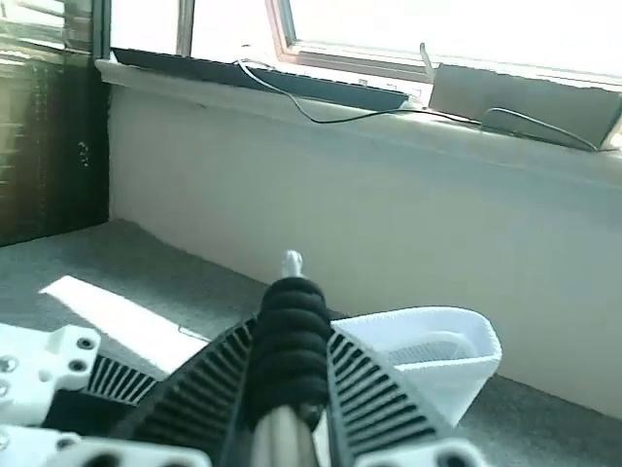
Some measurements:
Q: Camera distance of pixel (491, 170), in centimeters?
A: 44.8
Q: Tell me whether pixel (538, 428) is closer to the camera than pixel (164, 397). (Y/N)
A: N
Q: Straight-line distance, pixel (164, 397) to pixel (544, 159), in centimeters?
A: 42.2
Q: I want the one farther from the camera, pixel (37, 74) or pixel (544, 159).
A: pixel (37, 74)
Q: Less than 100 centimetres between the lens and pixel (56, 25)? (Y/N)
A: Y
